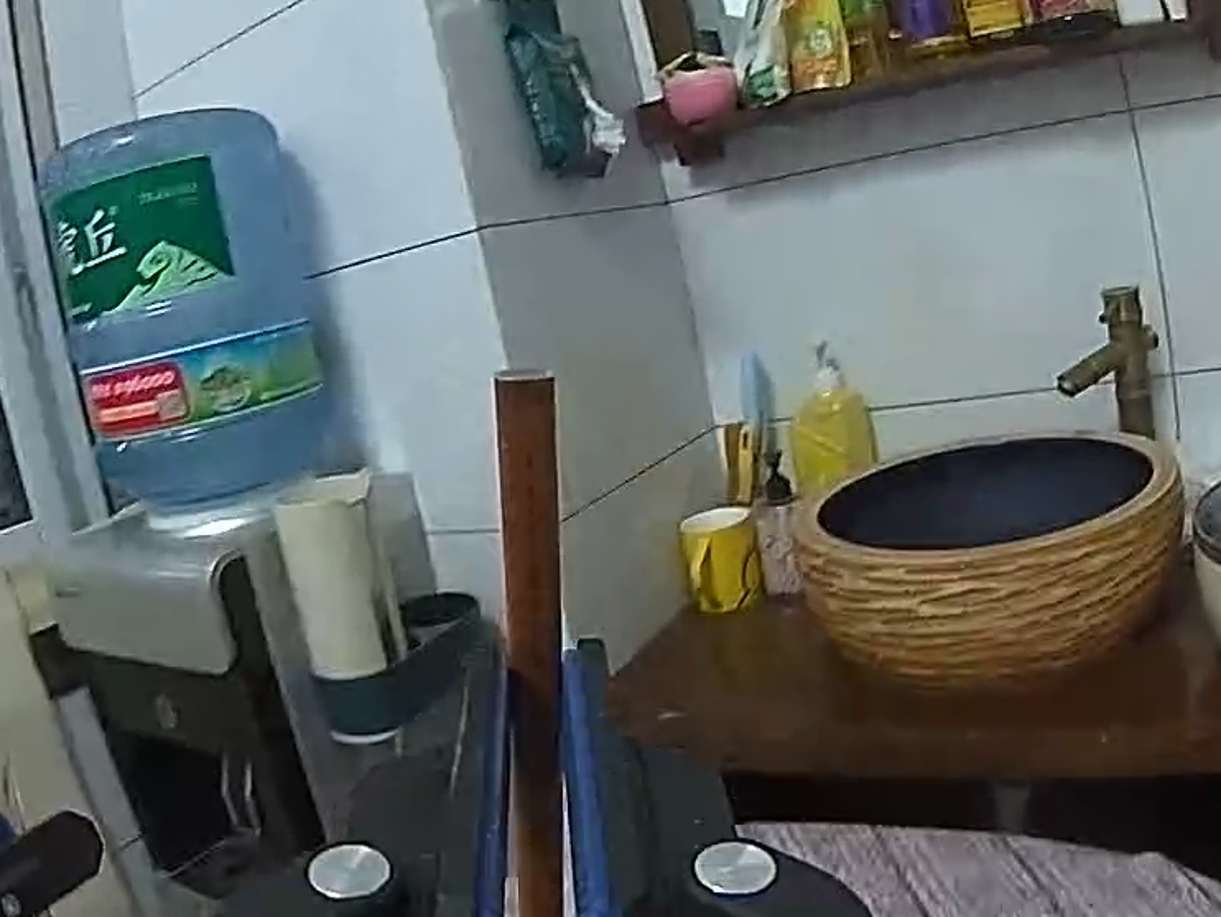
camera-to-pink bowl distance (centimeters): 111.5
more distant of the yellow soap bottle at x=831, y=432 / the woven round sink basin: yellow soap bottle
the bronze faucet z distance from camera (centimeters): 91.2
